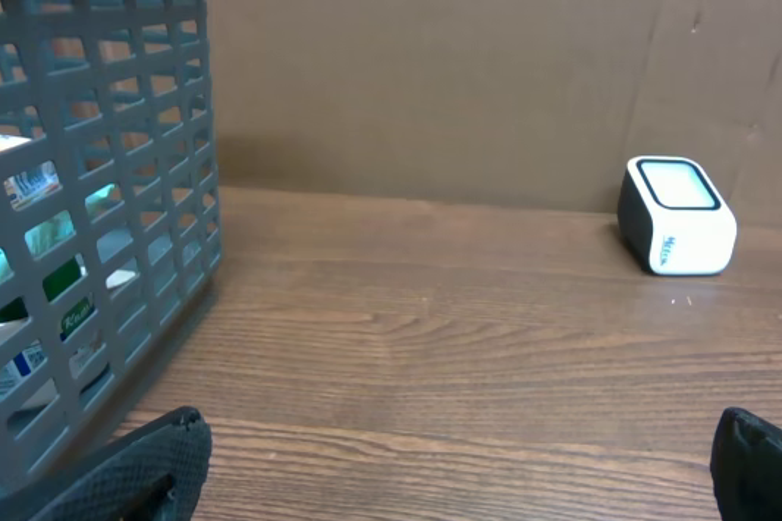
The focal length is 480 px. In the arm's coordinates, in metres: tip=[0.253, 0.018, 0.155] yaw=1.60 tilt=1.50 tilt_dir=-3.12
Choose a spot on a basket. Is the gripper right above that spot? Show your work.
Basket: pixel (99, 82)
Going straight down, the gripper lands: below the picture
Error right in the picture ≈ -0.174 m
Error up in the picture ≈ 0.175 m
Picture right, in the arm's axes = (cos(yaw), sin(yaw)) = (cos(1.60), sin(1.60)) = (-0.029, 1.000)
Picture up, in the arm's axes = (-sin(yaw), cos(yaw)) = (-1.000, -0.029)
Move = error right × picture right + error up × picture up = -0.174 × (-0.029, 1.000) + 0.175 × (-1.000, -0.029) = (-0.170, -0.179) m
New position = tip + move = (0.253, 0.018) + (-0.170, -0.179) = (0.083, -0.161) m
Length of the move = √((-0.170)² + (-0.179)²) = 0.247 m
Lined up (within 0.02 m)? 0.247 ≥ 0.02, so no
